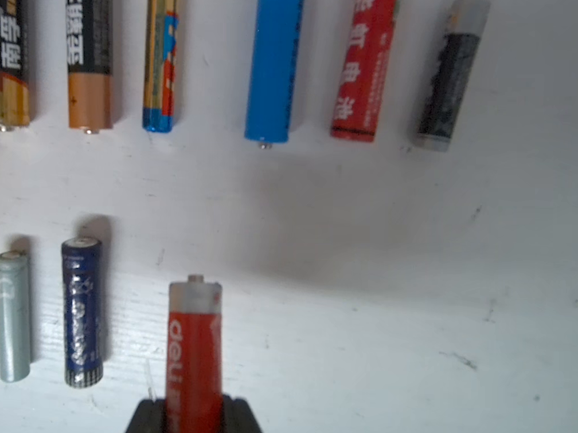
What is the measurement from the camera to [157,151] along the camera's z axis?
12.2 centimetres

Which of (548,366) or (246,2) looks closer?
(246,2)

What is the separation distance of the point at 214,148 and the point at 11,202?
0.072 metres

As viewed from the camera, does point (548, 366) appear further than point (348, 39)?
Yes

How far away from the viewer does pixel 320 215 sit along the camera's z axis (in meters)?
0.139

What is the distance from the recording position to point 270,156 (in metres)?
0.131

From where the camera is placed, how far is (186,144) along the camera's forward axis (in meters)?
0.124

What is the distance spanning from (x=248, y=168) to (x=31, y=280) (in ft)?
0.281

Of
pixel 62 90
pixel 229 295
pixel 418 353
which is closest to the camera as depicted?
pixel 62 90

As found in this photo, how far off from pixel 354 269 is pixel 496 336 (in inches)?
2.20

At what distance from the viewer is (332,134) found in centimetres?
12.6

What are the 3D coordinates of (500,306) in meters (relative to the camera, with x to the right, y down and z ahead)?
(0.069, 0.029, 0.160)

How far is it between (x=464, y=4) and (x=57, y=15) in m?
0.123

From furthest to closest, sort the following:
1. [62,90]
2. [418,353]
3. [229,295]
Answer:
[418,353]
[229,295]
[62,90]

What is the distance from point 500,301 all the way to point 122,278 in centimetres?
13.2

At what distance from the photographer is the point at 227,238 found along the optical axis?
0.133 metres

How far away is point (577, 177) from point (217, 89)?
0.121m

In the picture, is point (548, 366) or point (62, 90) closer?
point (62, 90)

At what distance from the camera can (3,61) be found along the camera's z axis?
0.094 meters

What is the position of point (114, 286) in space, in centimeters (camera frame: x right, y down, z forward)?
(-6.2, 2.4, 12.7)

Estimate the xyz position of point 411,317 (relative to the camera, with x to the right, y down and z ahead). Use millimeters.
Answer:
(40, 33, 154)

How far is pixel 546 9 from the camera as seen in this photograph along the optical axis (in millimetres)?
142

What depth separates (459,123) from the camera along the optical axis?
0.143 metres
